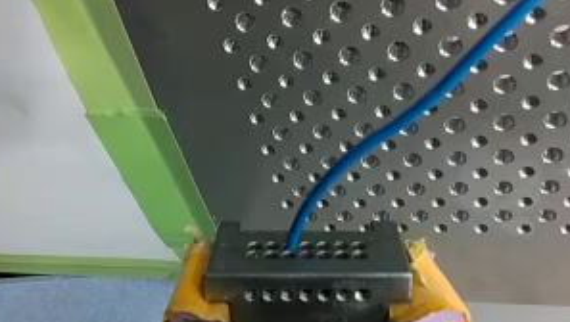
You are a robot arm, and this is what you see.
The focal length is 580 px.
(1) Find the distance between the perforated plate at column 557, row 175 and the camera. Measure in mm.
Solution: 266 mm
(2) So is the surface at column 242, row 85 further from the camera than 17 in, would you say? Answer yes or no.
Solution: No
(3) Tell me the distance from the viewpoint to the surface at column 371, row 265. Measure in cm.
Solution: 10.6 cm
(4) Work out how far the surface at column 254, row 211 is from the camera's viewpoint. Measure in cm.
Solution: 33.3 cm
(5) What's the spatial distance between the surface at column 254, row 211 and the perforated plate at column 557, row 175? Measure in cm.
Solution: 16.0 cm
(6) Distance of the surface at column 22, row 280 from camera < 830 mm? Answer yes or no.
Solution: Yes
